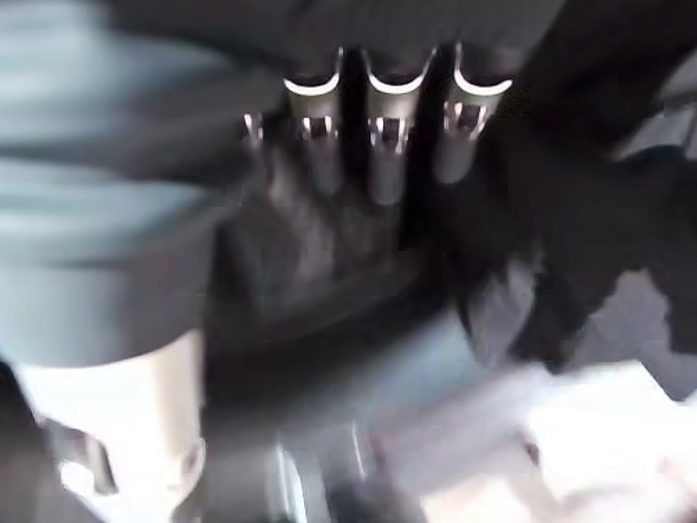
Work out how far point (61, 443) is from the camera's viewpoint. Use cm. It's roughly 7.6 centimetres from the lens.
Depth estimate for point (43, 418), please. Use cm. That's 7.4 centimetres.
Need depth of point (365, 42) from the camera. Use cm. About 6.6 centimetres from the camera.
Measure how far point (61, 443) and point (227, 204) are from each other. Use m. roughly 0.055 metres
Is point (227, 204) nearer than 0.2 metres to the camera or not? yes
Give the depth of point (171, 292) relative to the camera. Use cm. 6.7 centimetres or so.
